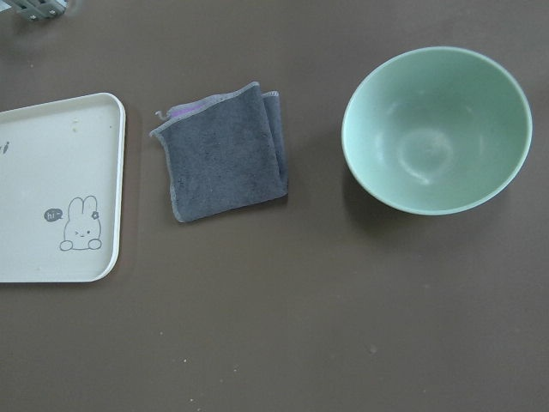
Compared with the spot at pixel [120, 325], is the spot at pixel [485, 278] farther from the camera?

No

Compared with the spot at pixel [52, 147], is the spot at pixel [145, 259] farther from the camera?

No

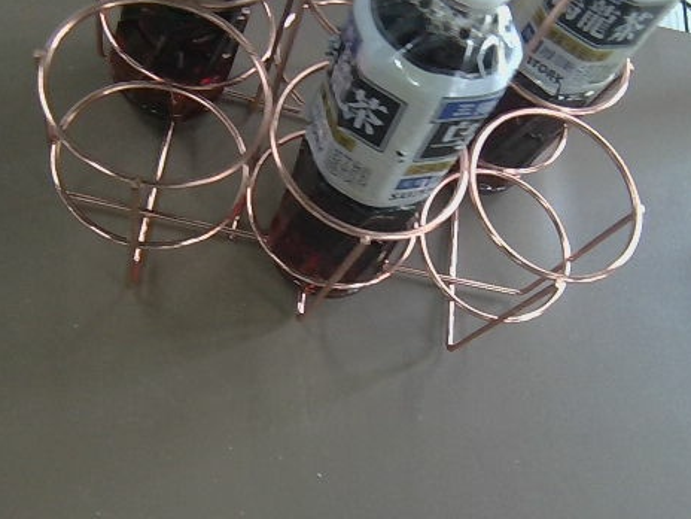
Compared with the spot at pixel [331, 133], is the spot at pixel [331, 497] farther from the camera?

Yes

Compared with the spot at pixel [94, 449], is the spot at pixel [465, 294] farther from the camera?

Yes

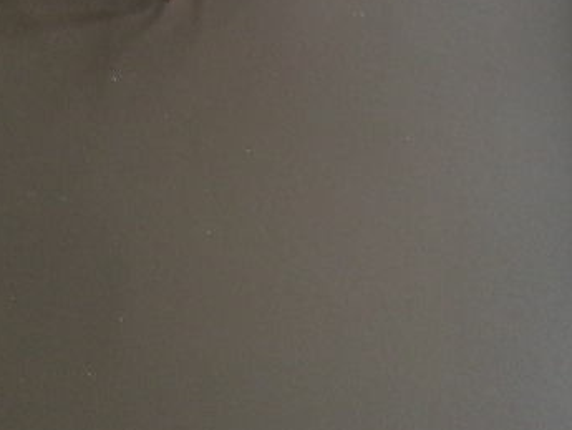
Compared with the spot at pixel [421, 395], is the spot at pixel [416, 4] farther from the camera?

Yes

